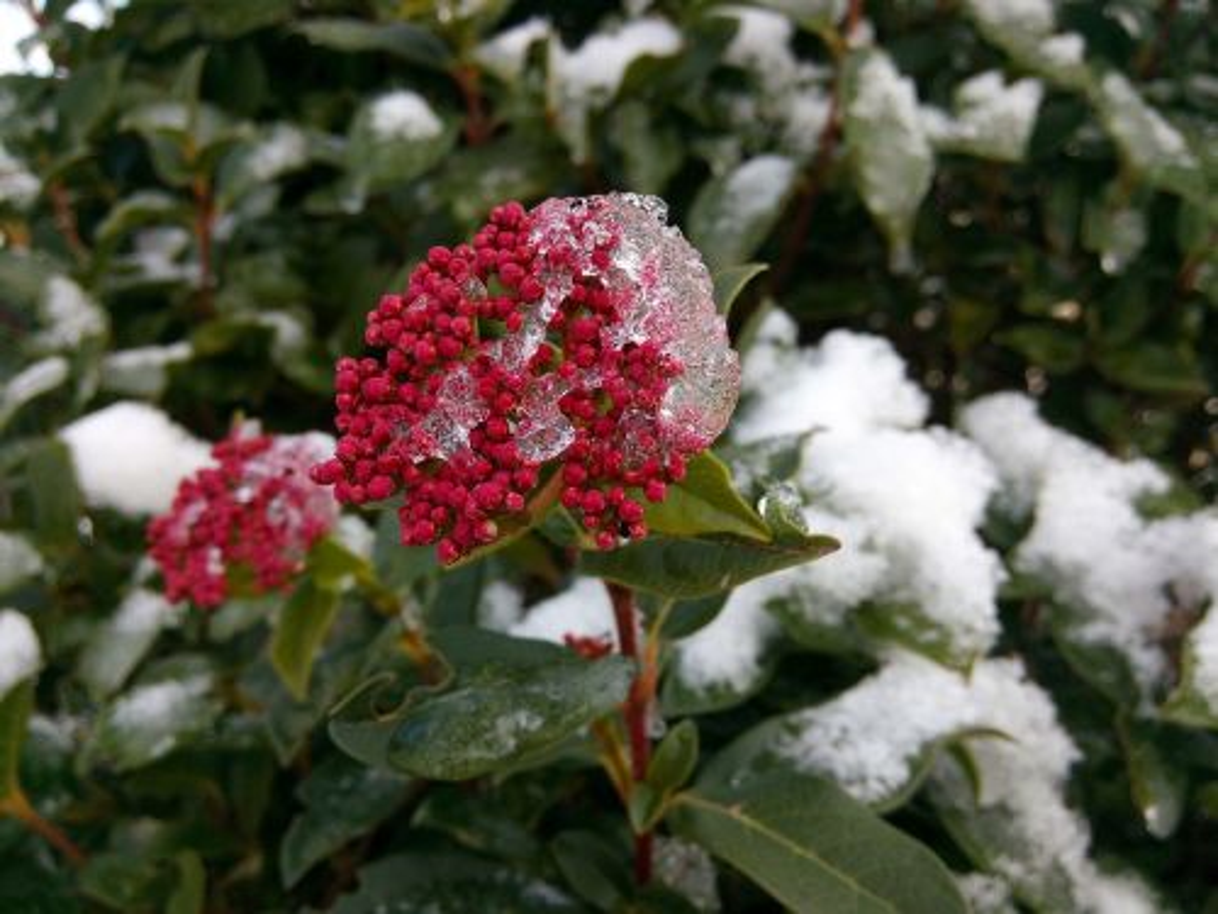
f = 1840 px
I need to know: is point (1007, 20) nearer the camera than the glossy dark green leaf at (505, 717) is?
No.

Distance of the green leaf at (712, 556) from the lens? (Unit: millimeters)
Close to 284 millimeters.

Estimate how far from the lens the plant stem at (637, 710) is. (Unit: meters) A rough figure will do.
Around 0.33 meters.

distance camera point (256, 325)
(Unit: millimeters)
Depth: 447 millimeters.

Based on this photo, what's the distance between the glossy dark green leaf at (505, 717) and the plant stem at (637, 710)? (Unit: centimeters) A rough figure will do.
Roughly 4 centimeters.

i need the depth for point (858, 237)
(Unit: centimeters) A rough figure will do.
That's 47 centimeters.

